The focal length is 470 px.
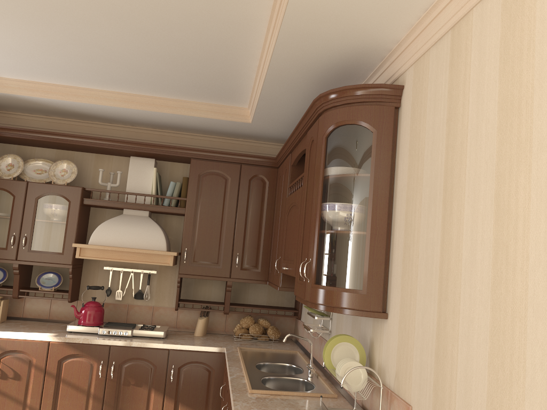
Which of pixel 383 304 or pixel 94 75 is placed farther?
pixel 94 75

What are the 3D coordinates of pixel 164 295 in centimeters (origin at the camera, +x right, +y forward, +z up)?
(-91, 394, -75)

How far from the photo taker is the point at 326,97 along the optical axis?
2.27 metres

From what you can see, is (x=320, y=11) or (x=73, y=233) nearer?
(x=320, y=11)

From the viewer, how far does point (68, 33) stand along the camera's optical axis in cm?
254

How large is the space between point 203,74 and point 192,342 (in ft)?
6.26

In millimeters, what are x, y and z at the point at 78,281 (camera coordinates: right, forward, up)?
(-1562, 3790, -613)

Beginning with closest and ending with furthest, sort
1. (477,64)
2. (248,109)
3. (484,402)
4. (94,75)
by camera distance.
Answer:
(484,402) < (477,64) < (94,75) < (248,109)

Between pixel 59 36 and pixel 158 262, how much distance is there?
5.57 ft

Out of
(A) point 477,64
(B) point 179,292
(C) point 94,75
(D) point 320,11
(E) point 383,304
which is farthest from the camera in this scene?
(B) point 179,292

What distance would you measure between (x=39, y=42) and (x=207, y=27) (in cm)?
107

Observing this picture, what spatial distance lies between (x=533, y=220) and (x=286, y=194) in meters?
2.18

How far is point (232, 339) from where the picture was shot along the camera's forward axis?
3.74 meters

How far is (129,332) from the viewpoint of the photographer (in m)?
3.44

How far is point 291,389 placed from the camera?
8.83 feet

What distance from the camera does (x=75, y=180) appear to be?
3.94 meters

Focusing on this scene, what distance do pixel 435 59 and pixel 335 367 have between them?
53.9 inches

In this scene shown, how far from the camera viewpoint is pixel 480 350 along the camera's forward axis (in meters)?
1.32

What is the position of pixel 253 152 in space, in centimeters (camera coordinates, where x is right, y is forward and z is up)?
(-18, 414, 46)

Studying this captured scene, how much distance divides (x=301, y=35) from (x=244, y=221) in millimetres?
1927

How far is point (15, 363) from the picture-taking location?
3.20 metres

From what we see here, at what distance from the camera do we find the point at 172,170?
4.05 m

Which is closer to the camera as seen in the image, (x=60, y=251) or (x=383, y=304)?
(x=383, y=304)
